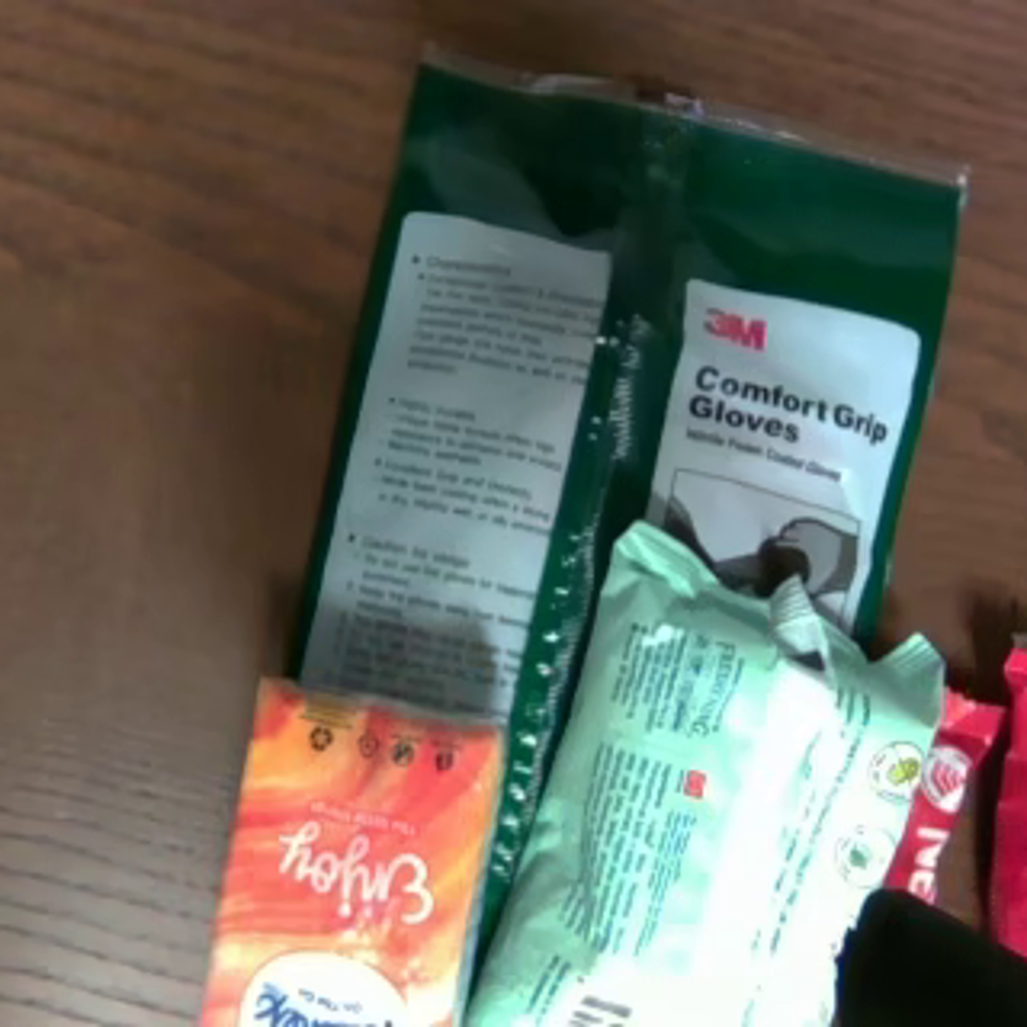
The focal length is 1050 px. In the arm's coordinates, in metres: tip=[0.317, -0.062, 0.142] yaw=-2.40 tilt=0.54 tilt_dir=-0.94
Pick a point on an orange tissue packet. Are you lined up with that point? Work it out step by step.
Orange tissue packet: pixel (367, 803)
Spot straight below the gripper: (321, 798)
Offset right in the image ≈ 0.009 m
Offset up in the image ≈ -0.001 m
Image right, in the arm's axes = (cos(yaw), sin(yaw)) = (cos(-2.40), sin(-2.40)) = (-0.737, -0.675)
Image up, in the arm's axes = (-sin(yaw), cos(yaw)) = (0.675, -0.737)
Move = offset right × image right + offset up × image up = 0.009 × (-0.737, -0.675) + (-0.001) × (0.675, -0.737) = (-0.007, -0.005) m
New position = tip + move = (0.317, -0.062) + (-0.007, -0.005) = (0.310, -0.067) m
Length of the move = √((-0.007)² + (-0.005)²) = 0.009 m
Lined up (within 0.02 m)? 0.009 < 0.02, so yes
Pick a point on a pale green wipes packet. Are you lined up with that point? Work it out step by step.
Pale green wipes packet: pixel (752, 736)
Spot straight below the gripper: (321, 798)
Offset right in the image ≈ 0.089 m
Offset up in the image ≈ 0.012 m
Image right, in the arm's axes = (cos(yaw), sin(yaw)) = (cos(-2.40), sin(-2.40)) = (-0.737, -0.675)
Image up, in the arm's axes = (-sin(yaw), cos(yaw)) = (0.675, -0.737)
Move = offset right × image right + offset up × image up = 0.089 × (-0.737, -0.675) + 0.012 × (0.675, -0.737) = (-0.057, -0.069) m
New position = tip + move = (0.317, -0.062) + (-0.057, -0.069) = (0.260, -0.131) m
Length of the move = √((-0.057)² + (-0.069)²) = 0.089 m
Lined up (within 0.02 m)? 0.089 ≥ 0.02, so no
